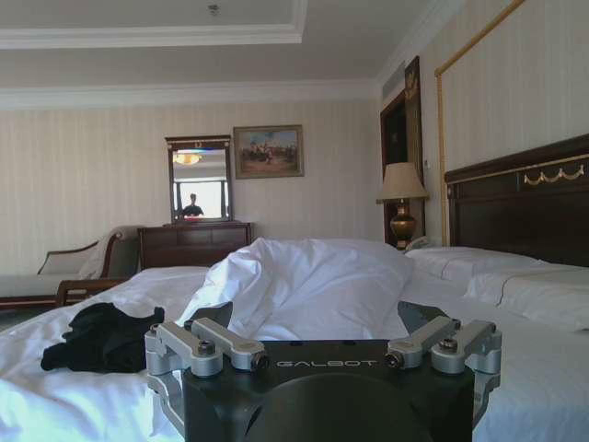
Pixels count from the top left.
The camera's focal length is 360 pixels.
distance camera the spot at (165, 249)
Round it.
3.7 metres
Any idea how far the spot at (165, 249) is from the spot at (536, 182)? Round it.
3.2 metres
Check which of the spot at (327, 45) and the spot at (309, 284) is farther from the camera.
the spot at (327, 45)
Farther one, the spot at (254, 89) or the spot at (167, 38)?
the spot at (254, 89)
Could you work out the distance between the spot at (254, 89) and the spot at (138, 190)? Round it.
1.8 metres
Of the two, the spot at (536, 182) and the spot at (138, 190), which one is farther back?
the spot at (138, 190)
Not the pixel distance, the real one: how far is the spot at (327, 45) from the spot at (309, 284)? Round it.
3.0 metres
